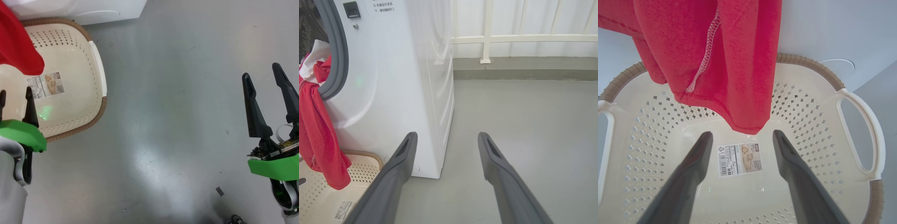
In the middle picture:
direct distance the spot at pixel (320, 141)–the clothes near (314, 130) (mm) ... 28
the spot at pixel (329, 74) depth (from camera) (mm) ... 277
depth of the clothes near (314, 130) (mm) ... 297
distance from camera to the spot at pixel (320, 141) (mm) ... 307
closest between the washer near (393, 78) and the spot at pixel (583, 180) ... washer near (393, 78)
